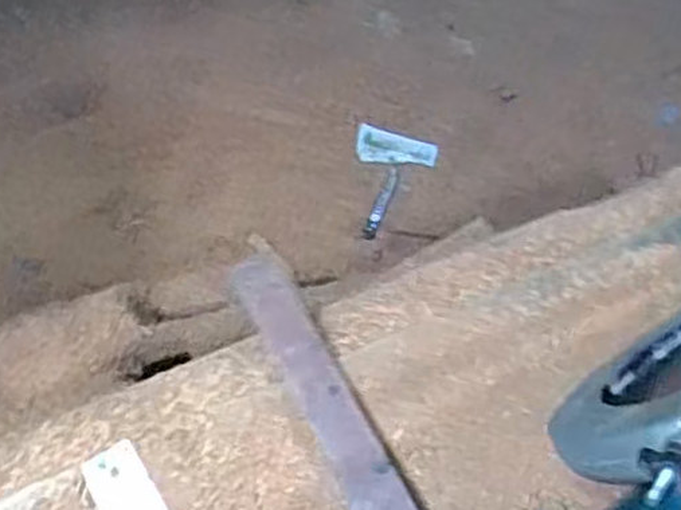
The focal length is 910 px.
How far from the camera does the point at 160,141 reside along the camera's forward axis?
1680mm

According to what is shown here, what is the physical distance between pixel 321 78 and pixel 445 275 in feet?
3.83

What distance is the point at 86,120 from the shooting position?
169.7 cm

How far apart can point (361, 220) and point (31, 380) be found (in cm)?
74.2

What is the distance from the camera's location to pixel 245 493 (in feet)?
2.02

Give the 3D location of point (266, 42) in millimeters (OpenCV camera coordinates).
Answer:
(-145, -418, 1790)

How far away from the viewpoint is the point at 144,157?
1669 mm

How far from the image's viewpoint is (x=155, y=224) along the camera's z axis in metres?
1.62

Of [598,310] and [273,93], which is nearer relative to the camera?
[598,310]

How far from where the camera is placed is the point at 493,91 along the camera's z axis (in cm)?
175.7

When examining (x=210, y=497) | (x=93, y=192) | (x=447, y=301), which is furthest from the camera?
(x=93, y=192)

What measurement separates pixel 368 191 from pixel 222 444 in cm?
106.9

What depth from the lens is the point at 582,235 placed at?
0.69 meters

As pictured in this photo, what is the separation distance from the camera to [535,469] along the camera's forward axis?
618 mm

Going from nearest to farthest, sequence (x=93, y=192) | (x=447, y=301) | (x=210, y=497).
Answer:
(x=210, y=497) < (x=447, y=301) < (x=93, y=192)

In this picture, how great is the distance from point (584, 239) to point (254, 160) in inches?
41.07

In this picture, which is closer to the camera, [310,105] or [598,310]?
[598,310]

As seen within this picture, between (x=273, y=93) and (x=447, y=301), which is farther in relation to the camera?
(x=273, y=93)

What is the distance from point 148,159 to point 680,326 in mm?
1215

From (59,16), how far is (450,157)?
2.706 ft

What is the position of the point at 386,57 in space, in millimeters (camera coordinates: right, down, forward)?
(91, -393, 1807)

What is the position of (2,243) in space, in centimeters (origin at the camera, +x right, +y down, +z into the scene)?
(-59.4, -2.0, 159.7)

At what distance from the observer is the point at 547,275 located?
0.68 metres
